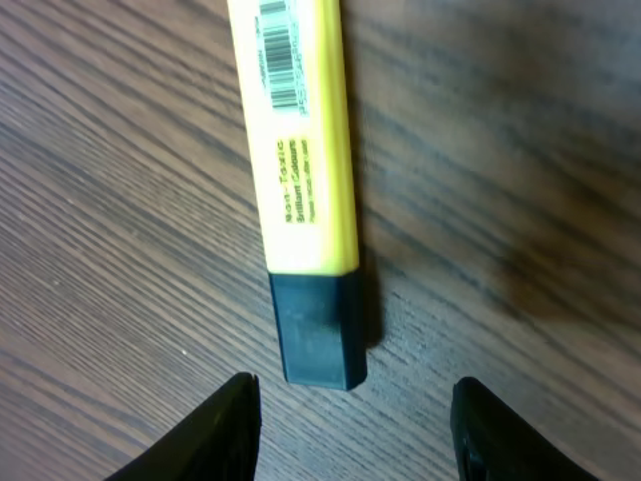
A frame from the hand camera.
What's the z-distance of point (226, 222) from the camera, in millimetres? 134 mm from the camera.
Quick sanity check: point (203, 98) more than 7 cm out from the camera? Yes.
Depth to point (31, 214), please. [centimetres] The camera is 16.8 cm from point (31, 214).
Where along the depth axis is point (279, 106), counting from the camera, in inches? The camera is 3.9 in from point (279, 106).
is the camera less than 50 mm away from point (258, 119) No.
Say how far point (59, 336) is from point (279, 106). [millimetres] approx 147 mm
